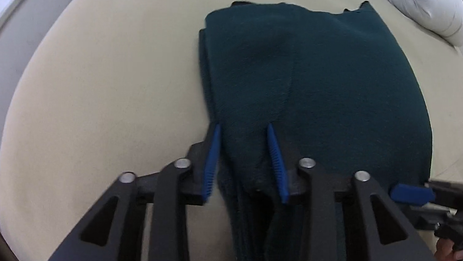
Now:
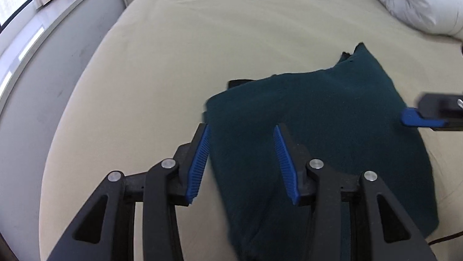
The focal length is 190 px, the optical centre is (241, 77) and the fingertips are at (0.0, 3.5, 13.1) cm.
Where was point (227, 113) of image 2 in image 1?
[229, 25]
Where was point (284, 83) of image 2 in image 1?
[293, 11]
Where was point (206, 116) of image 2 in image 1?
[206, 32]
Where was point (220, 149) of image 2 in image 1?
[219, 63]
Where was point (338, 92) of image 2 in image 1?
[344, 33]
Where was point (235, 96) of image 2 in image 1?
[240, 13]
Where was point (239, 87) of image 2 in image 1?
[244, 6]
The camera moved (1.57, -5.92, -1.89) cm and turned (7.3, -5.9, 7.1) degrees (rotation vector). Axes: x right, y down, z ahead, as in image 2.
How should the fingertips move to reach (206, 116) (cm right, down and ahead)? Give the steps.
Match in image 1: (206, 32)
Lens distortion: small
With the camera's turn undone = (206, 32) rotated by (-7.3, 5.9, -7.1) degrees = (223, 61)
Disparity in y = 61 - 116 = -55 px
Pixels from centre = 61 - 77 = -16 px
Depth = (focal length * move down - pixels from centre * move ahead) / disparity = (190 * (-5.92) - (-16) * (-1.89)) / (-55) = (-1124.8 - 30.24) / (-55) = -1155.04 / (-55) = 21.0 cm
Right of the camera ~ -4.0 cm
Down from the camera ~ 4.4 cm
From the fingertips = (right, down, depth) - fingertips = (-4.0, 4.4, 21.0) - (0.0, 3.5, 13.1) = (-4.0, 0.9, 7.9) cm
Between the fingers? no
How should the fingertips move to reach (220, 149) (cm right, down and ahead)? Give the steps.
Match in image 1: (219, 63)
Lens distortion: small
With the camera's turn undone = (219, 63) rotated by (-7.3, 5.9, -7.1) degrees = (239, 89)
Disparity in y = 89 - 149 = -60 px
Pixels from centre = 89 - 77 = 12 px
Depth = (focal length * move down - pixels from centre * move ahead) / disparity = (190 * (-5.92) - 12 * (-1.89)) / (-60) = (-1124.8 - (-22.68)) / (-60) = -1102.12 / (-60) = 18.4 cm
Right of the camera ~ -2.2 cm
Down from the camera ~ 7.3 cm
From the fingertips = (right, down, depth) - fingertips = (-2.2, 7.3, 18.4) - (0.0, 3.5, 13.1) = (-2.2, 3.8, 5.3) cm
Between the fingers? no
